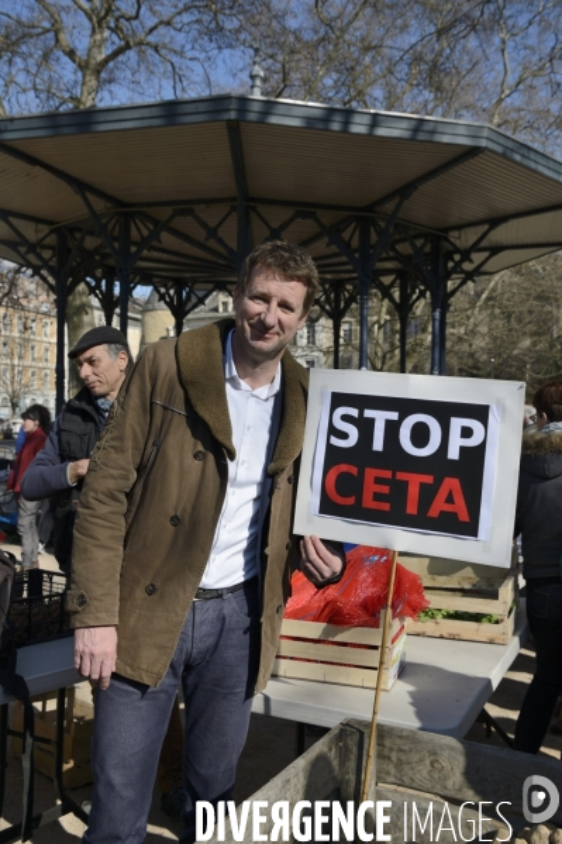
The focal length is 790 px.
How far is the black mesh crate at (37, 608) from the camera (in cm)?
311.9
